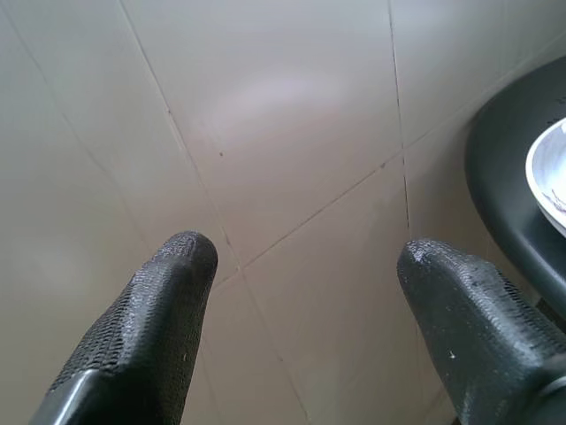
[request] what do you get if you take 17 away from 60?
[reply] 60 minus 17 is 43.
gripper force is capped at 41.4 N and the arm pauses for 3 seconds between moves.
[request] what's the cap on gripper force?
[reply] the gripper force is capped at 41.4 N.
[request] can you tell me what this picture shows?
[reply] two dark gripper fingers reach in front of a pale, shiny tiled surface, with part of a round black object and a silvery piece at the right edge.
[request] From the camera's point of view, is the point at [134, 25] or the pale tiled wall at [283, 133] farther away? Tell me briefly.
[reply] I think the pale tiled wall at [283, 133].
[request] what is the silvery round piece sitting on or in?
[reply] the curved black object
[request] What depth does the camera see the point at [147, 231] at? Measure in meters. Tell me briefly.
[reply] Close to 0.219 m.
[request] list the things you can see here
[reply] two dark gripper fingers, a cream tiled surface, a curved black object and a silvery round piece.
